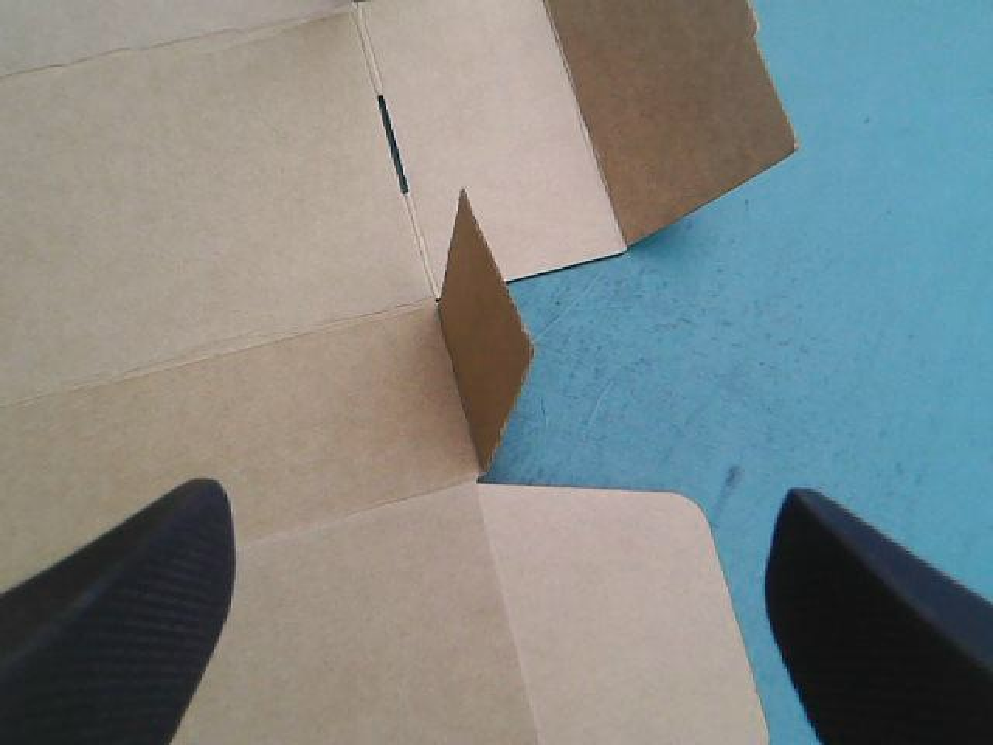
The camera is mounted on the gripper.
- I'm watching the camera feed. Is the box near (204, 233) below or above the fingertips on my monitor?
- Above.
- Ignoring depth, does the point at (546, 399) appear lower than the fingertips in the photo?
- No.
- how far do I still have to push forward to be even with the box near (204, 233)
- ~28.5 centimeters.
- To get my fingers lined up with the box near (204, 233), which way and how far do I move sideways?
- Left: 15.1 centimeters.
